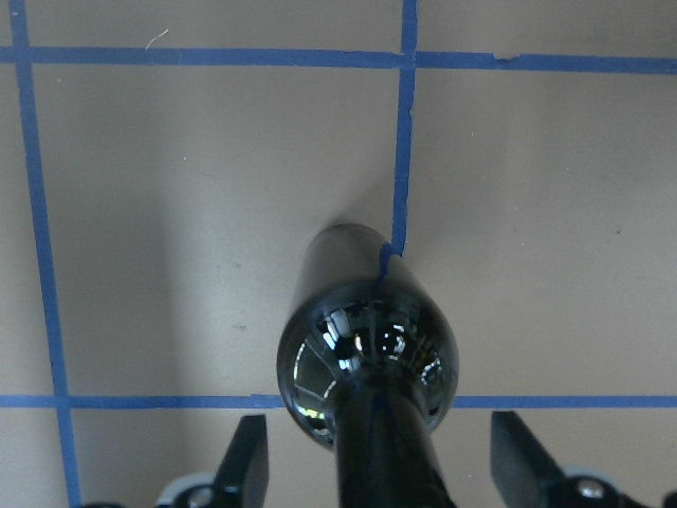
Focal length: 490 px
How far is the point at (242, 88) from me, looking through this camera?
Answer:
around 31.0 cm
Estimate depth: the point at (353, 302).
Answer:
around 18.3 cm
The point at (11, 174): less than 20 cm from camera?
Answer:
no
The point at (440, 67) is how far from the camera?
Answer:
around 31.0 cm
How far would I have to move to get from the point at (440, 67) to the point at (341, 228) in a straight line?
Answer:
around 12.0 cm
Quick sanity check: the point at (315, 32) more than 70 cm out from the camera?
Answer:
no
